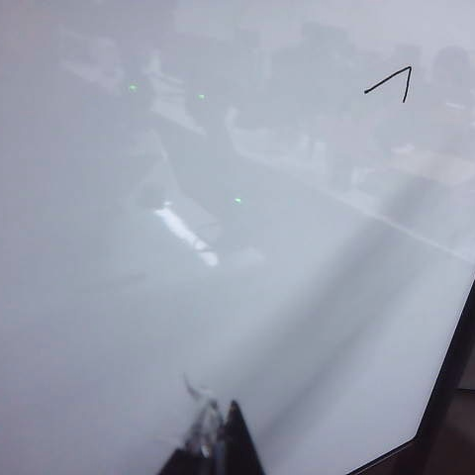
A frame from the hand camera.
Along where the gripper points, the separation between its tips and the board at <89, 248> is 171 mm.
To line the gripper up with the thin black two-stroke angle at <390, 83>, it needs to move 109 mm right.
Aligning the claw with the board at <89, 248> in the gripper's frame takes 99 mm left and 59 mm down.
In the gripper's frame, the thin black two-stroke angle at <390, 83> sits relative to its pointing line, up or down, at 12 mm up.
